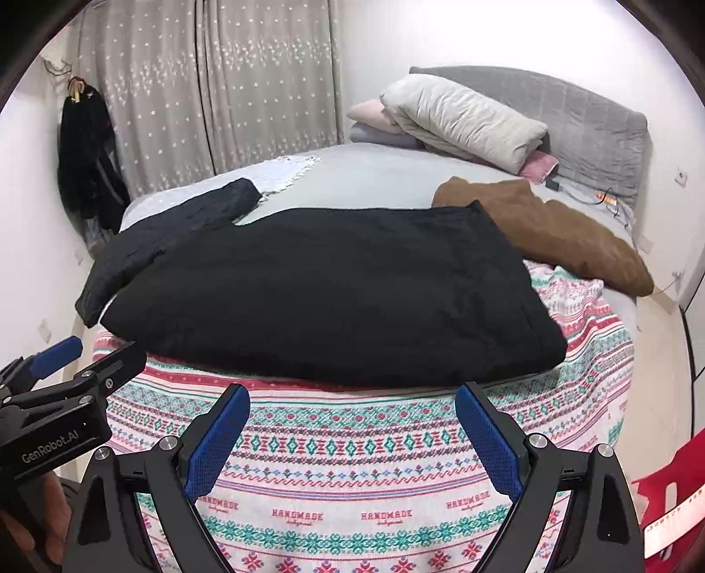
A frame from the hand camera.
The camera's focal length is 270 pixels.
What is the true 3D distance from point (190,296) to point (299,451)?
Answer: 228 millimeters.
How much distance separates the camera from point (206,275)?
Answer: 339 millimeters.
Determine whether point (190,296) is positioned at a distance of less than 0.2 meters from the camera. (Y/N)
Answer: N.
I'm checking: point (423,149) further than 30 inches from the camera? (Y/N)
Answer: Y.
